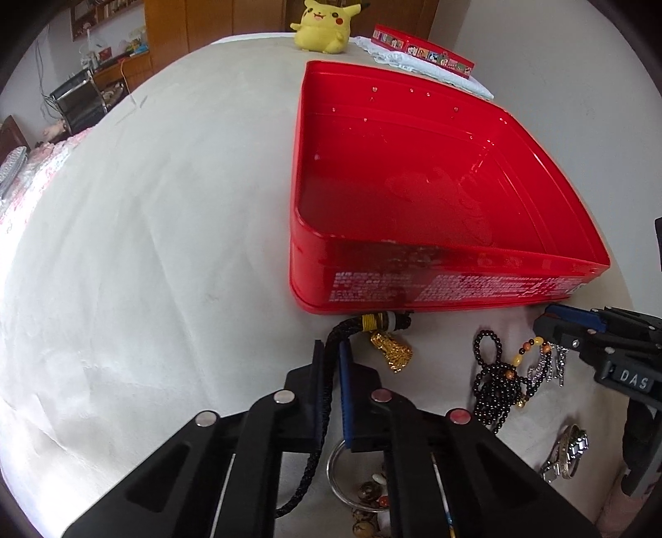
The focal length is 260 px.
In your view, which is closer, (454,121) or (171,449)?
(171,449)

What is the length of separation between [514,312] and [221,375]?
0.651 feet

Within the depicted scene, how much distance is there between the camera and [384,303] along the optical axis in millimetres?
126

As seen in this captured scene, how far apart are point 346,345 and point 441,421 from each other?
0.058 meters

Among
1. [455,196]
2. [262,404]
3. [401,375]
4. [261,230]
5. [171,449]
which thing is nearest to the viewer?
[171,449]

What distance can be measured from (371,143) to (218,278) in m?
0.188

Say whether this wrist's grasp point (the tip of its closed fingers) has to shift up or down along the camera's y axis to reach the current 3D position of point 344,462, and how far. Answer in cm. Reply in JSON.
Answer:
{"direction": "down", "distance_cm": 5.3}

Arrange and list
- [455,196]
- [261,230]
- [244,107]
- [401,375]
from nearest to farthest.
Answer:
[401,375], [261,230], [455,196], [244,107]

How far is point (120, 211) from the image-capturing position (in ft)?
0.493

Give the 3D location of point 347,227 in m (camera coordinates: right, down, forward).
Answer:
(0.011, -0.036, 0.166)

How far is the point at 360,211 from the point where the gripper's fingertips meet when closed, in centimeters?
9.8

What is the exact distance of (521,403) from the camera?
118 mm

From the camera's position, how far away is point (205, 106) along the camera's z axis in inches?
9.19

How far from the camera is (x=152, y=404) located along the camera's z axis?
0.098m

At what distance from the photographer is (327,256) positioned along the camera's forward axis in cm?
8.6

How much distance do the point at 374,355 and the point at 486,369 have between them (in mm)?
72

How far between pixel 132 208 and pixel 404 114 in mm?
290

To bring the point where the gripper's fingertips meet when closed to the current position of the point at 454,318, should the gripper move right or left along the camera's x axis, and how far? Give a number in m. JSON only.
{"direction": "right", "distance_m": 0.078}

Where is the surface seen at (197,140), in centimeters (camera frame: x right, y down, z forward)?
(-13.2, -14.0, 19.7)

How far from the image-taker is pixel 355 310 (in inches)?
5.16

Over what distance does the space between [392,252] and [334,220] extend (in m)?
0.090

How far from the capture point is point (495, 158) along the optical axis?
25.0 centimetres

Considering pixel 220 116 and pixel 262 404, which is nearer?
pixel 262 404

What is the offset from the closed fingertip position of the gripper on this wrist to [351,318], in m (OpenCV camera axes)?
(0.011, -0.015, 0.003)

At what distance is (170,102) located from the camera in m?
0.243

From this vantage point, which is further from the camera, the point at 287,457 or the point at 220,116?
the point at 220,116

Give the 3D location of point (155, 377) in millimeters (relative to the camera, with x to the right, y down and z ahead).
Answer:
(-94, 51, 105)
